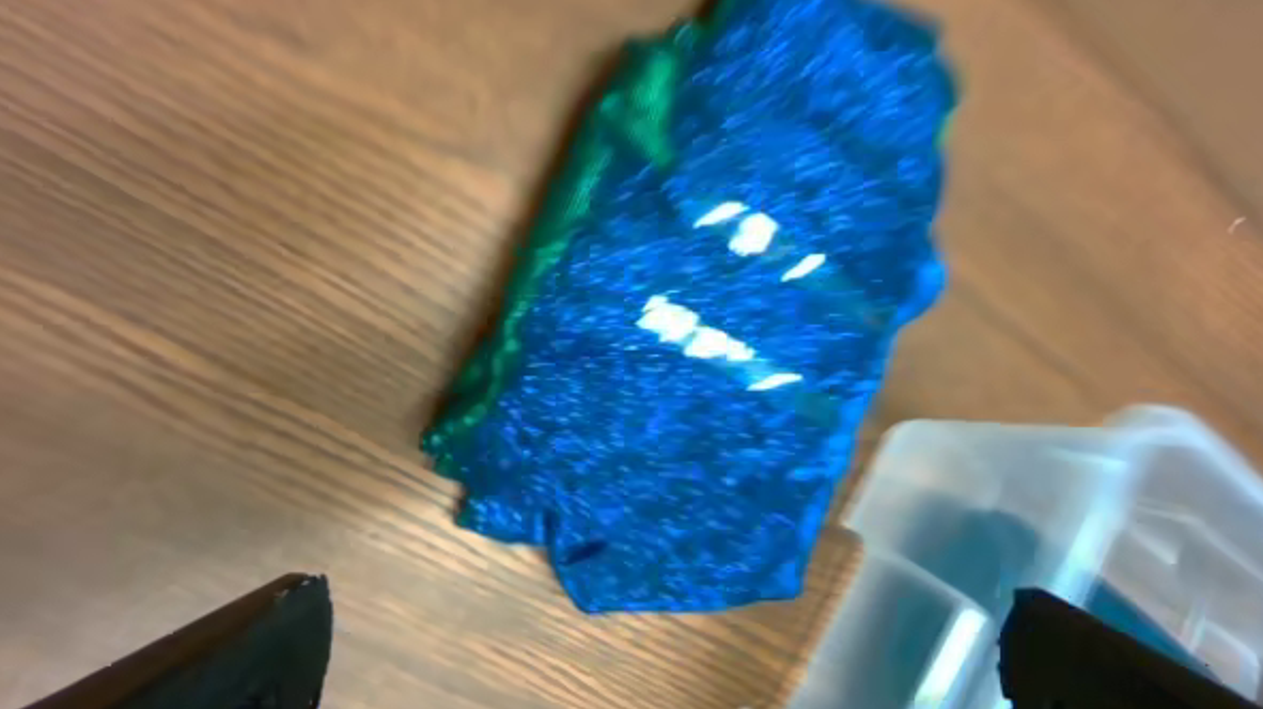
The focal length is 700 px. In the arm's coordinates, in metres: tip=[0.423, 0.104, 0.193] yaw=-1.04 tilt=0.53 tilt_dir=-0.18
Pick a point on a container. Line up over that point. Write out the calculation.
Container: at (1244, 590)
Going straight down, the gripper lands at: (489, 431)
Error right in the picture ~ 0.362 m
Error up in the picture ~ -0.087 m
Picture right, in the arm's axes = (cos(yaw), sin(yaw)) = (cos(-1.04), sin(-1.04)) = (0.506, -0.862)
Picture up, in the arm's axes = (-sin(yaw), cos(yaw)) = (0.862, 0.506)
Move = error right * picture right + error up * picture up = 0.362 * (0.506, -0.862) + (-0.087) * (0.862, 0.506) = (0.108, -0.356) m
Goal = tip + move = (0.423, 0.104) + (0.108, -0.356) = (0.531, -0.252) m
Length of the move = sqrt(0.108**2 + (-0.356)**2) = 0.372 m
Lined up already (within 0.02 m)? 0.372 >= 0.02, so no
